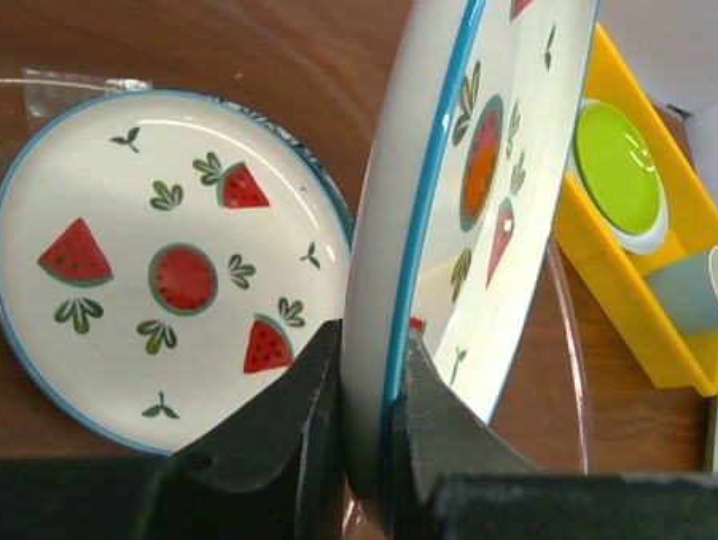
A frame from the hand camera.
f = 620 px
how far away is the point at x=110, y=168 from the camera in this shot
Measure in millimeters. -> ~337 mm.
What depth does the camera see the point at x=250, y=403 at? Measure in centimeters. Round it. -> ~10 cm.
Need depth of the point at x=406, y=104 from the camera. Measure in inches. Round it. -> ~4 in.
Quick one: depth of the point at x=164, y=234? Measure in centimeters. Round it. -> ~35 cm.
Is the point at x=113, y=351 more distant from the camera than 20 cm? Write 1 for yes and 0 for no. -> 1
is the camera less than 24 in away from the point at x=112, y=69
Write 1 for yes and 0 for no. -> 1
